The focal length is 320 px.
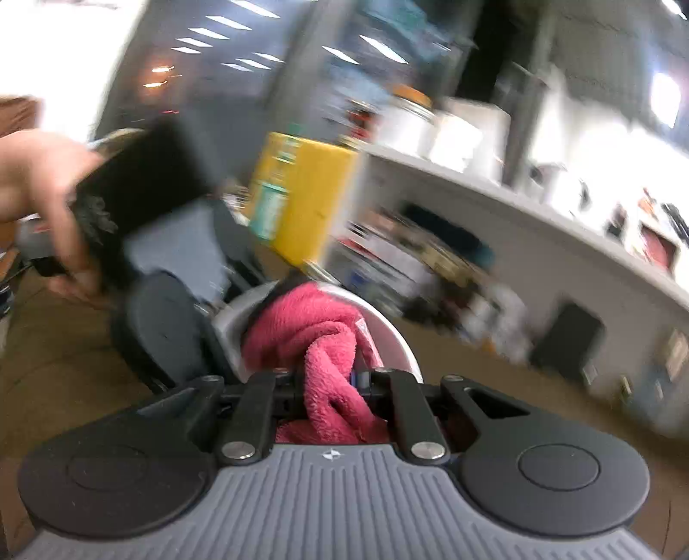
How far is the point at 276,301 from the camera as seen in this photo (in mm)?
140

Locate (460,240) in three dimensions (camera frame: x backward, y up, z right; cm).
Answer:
(-49.0, 6.8, 20.4)

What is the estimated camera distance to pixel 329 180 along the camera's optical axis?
500mm

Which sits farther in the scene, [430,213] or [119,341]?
[430,213]

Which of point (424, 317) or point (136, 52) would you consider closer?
point (424, 317)

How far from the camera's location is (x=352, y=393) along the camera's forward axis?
98mm

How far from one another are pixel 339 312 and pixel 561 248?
448 millimetres

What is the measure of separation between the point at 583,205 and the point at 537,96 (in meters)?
0.996

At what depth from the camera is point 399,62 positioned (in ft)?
3.923

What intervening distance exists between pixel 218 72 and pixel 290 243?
727mm

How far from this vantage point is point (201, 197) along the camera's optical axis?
0.095 metres

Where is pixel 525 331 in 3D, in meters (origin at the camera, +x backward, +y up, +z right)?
(-0.403, -0.072, 0.277)

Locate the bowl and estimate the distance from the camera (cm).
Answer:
(387, 336), 16.7 cm

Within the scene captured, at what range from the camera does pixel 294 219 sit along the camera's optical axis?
0.549 metres

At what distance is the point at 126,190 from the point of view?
0.093 metres

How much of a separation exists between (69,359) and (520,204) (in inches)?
17.58

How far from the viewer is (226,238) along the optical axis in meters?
0.190

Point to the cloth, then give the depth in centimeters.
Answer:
[332,375], 10.2 centimeters

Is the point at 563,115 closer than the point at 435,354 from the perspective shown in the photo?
No
